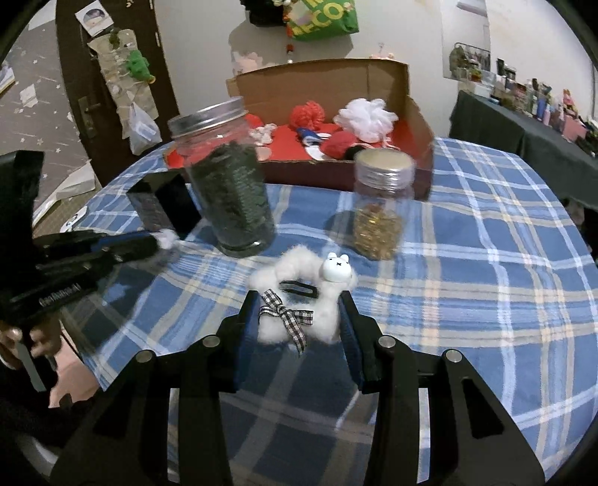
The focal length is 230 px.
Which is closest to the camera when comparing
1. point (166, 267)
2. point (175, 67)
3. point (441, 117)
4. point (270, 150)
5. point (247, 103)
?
point (166, 267)

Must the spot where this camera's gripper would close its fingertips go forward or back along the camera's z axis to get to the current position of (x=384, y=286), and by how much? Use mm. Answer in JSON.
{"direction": "forward", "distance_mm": 28}

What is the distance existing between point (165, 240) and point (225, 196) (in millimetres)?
74

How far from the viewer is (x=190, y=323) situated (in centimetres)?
15.7

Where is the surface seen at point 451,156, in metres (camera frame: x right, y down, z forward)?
(0.249, -0.132, 0.295)

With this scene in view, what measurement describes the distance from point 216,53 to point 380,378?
165.5 cm

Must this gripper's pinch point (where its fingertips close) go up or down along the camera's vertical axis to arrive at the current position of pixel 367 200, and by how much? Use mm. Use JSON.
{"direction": "up", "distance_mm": 62}

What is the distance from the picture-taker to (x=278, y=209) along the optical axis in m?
0.243

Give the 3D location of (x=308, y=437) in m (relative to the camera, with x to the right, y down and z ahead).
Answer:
(0.006, 0.110, 0.092)

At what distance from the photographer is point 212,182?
0.152 m

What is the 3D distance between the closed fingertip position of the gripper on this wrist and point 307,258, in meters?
0.026

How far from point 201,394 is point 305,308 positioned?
0.071 metres

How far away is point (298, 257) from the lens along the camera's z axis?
0.133 meters

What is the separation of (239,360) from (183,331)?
108mm

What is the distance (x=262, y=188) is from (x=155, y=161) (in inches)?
18.35

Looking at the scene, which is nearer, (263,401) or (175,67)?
(263,401)

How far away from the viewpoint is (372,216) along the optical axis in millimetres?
157

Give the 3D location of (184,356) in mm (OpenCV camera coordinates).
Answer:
(-38, 40, 64)

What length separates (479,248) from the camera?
162 millimetres

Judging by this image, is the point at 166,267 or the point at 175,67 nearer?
the point at 166,267

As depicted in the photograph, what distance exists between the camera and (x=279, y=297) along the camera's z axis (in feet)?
0.400

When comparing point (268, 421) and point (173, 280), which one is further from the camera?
point (173, 280)

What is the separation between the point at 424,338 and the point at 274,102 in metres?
0.496

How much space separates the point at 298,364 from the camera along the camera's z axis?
12.7 centimetres

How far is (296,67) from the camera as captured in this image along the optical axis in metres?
0.370

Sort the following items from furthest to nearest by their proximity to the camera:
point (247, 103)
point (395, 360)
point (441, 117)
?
point (441, 117) > point (247, 103) > point (395, 360)

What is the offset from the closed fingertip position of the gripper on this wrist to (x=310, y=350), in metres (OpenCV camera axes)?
(0.007, 0.034, 0.004)
